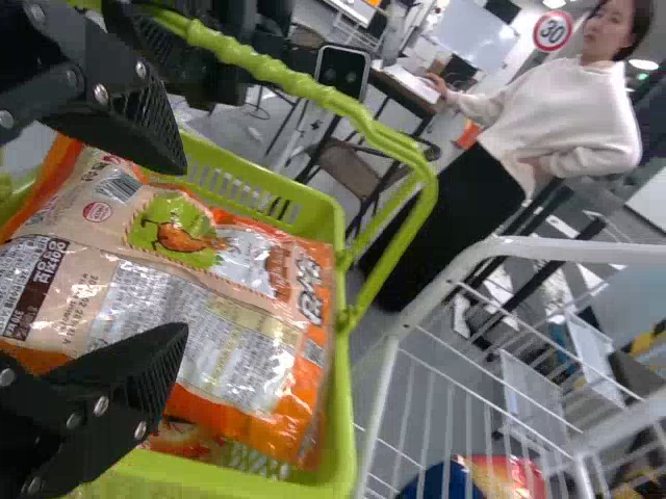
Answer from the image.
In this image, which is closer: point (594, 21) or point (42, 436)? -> point (42, 436)
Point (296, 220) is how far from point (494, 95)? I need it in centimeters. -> 165.9
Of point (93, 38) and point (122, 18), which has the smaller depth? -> point (93, 38)
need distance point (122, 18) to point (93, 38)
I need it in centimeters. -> 9.9
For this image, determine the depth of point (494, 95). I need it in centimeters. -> 181.3
